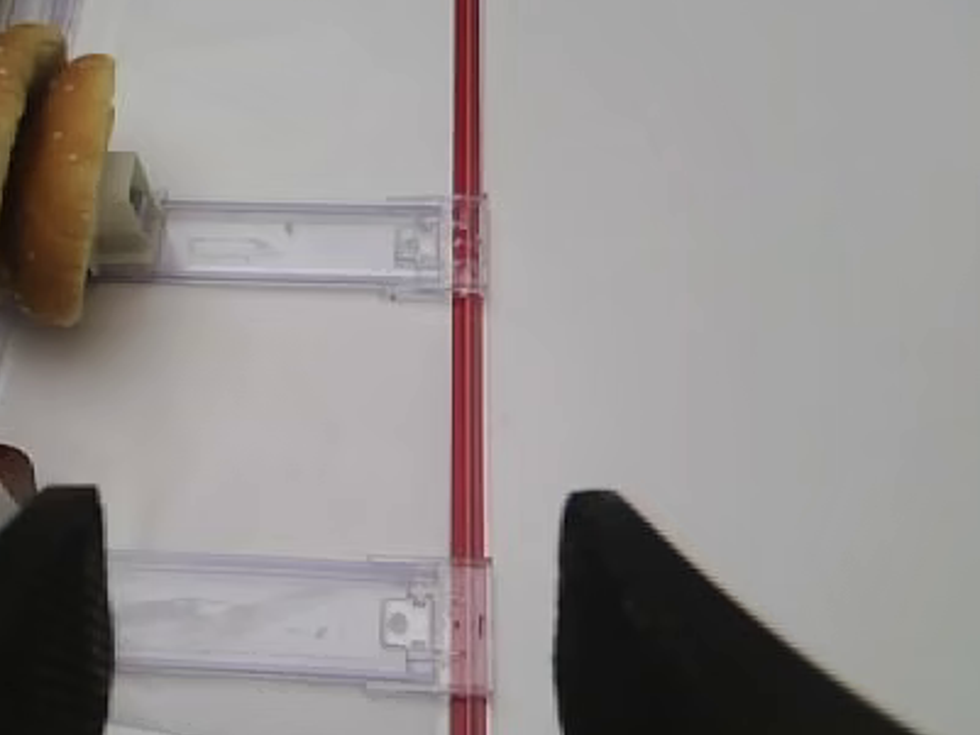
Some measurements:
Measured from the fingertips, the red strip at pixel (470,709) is 23.8 centimeters away.
